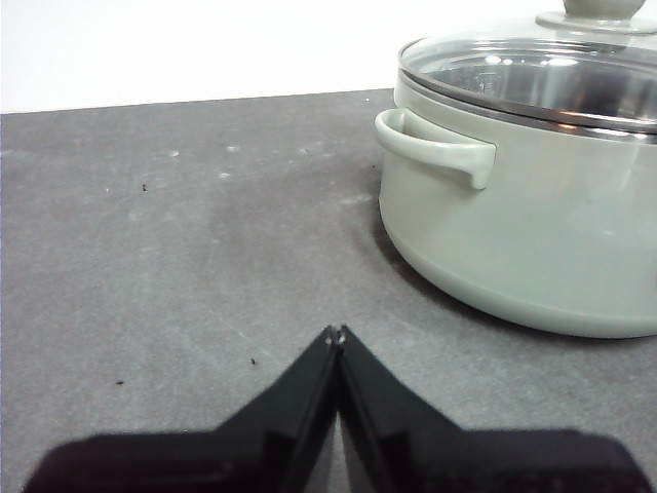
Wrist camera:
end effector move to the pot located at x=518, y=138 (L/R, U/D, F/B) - 0.087m right; 0.042m up; 0.112m forward
